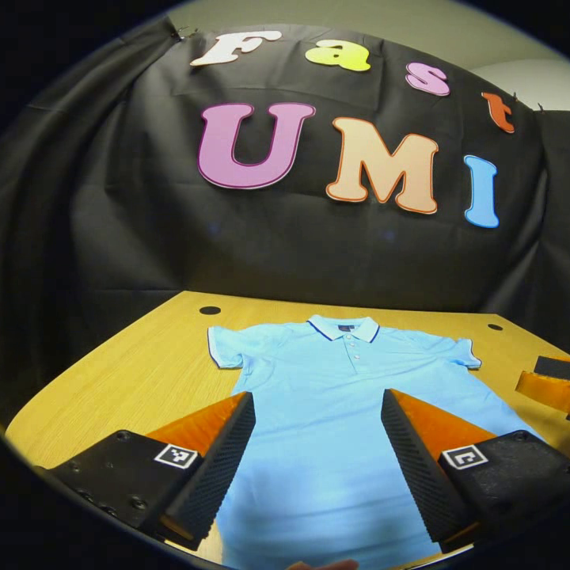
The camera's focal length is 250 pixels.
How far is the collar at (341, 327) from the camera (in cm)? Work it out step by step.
True size ≈ 13.4 cm
Opposite edges: (312, 326), (378, 330)
Apparent size = √((378 − 312)² + (330 − 326)²) = 66 px
Depth = focal length × true size / apparent size = 250 × 13.4 / 66 = 50.8 cm
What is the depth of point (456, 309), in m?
0.74
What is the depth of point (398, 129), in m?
0.55
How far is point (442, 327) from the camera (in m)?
0.59
